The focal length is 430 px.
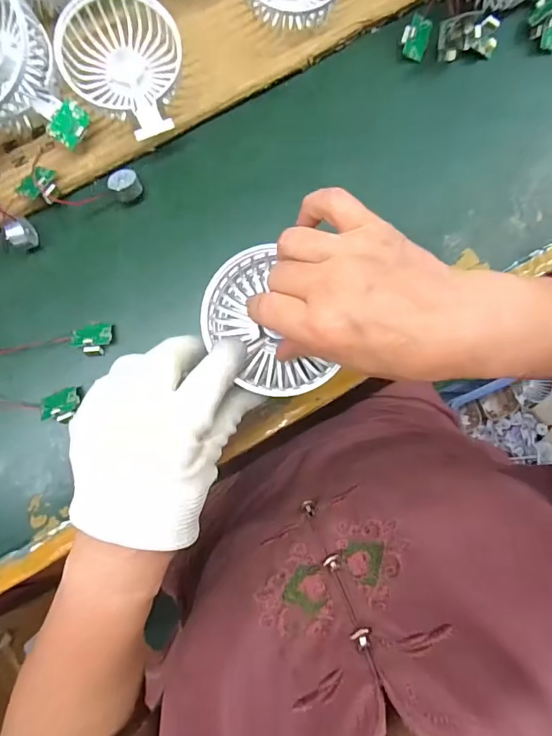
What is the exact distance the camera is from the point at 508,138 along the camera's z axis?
1.179 feet

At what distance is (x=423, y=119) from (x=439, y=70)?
0.048m

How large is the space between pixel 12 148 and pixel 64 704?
0.384 m

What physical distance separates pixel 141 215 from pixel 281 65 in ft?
0.570

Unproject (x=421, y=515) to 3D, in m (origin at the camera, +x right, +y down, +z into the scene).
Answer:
(0.085, 0.086, 0.250)

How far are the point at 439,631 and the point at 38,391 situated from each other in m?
0.321

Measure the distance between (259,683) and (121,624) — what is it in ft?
0.251

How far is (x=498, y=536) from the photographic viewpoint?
21.7 centimetres

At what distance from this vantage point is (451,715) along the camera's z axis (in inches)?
6.55

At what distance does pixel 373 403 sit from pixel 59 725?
0.348 metres

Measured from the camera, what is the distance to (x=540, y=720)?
0.156m

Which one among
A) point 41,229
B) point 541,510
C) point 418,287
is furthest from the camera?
point 41,229

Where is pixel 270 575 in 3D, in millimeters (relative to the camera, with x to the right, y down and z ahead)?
(-3, 124, 261)

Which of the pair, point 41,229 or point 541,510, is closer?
point 541,510

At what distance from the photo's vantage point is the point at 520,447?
3.437 ft

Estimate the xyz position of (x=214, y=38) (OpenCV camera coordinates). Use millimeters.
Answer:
(-50, -273, 351)

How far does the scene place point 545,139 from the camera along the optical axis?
36.4 cm

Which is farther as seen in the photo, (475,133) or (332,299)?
(475,133)

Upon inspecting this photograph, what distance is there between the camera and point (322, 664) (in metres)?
0.211

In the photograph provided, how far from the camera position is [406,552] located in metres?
0.237

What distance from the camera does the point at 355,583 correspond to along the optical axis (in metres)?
0.240

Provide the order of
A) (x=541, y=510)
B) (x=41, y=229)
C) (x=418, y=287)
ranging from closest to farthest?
(x=418, y=287) < (x=541, y=510) < (x=41, y=229)
